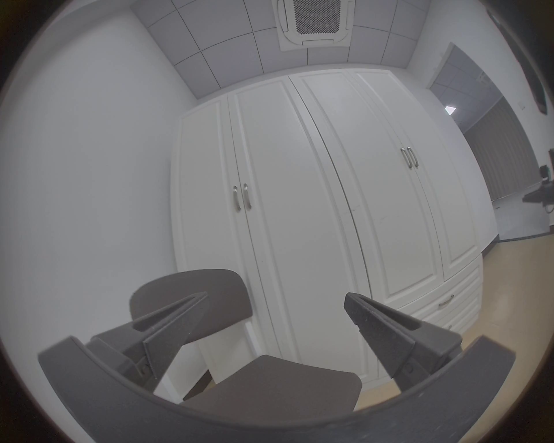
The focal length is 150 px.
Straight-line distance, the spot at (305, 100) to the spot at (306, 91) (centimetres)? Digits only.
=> 8.3
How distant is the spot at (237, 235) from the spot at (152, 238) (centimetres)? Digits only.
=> 52.8
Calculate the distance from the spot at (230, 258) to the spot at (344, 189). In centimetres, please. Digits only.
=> 52.5
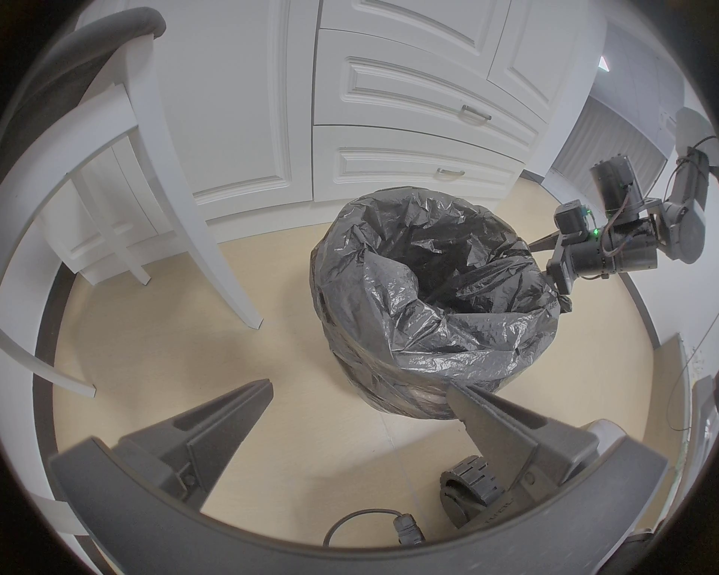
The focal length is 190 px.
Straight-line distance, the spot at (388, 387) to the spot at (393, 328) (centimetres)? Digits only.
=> 5.0
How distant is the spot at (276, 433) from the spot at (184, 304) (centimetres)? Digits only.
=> 33.7
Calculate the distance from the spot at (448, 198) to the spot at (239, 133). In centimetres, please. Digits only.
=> 37.3
